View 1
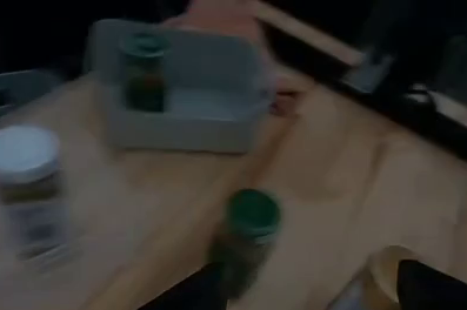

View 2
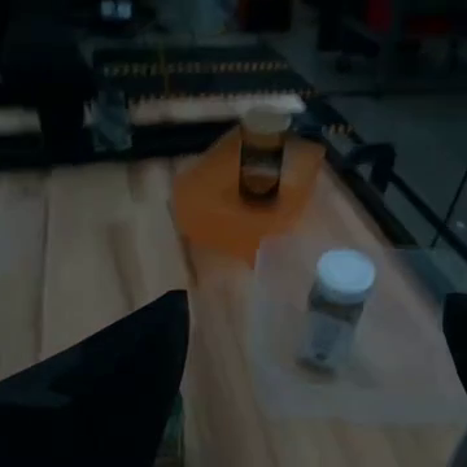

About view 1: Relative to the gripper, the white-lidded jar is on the left.
